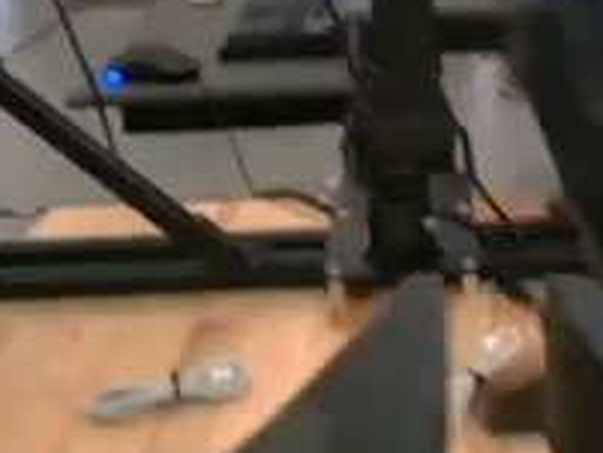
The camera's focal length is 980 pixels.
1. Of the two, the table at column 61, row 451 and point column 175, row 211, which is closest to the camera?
The table at column 61, row 451 is nearer the lens.
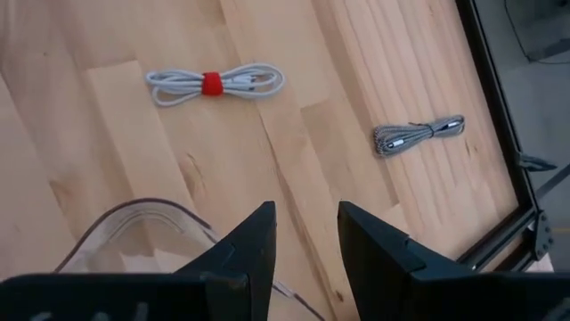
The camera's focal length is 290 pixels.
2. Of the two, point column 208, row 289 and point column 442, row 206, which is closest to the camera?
Point column 208, row 289 is nearer the lens.
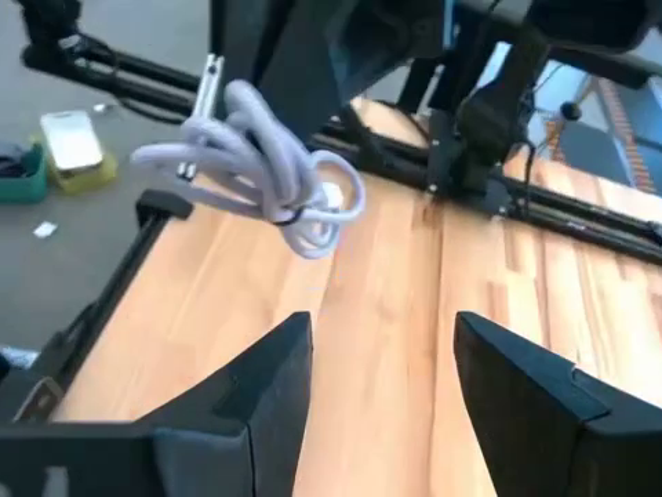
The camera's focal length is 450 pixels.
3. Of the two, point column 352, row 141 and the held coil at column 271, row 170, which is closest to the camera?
The held coil at column 271, row 170 is nearer the lens.
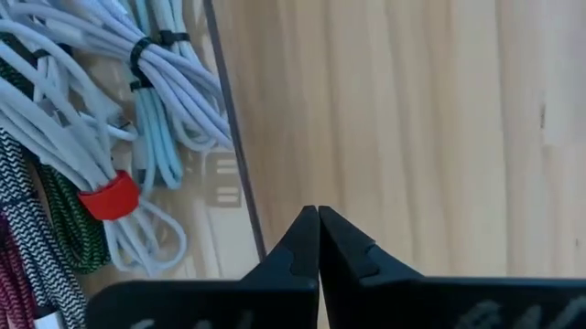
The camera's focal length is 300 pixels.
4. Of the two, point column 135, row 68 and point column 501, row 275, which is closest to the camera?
Point column 135, row 68 is nearer the lens.
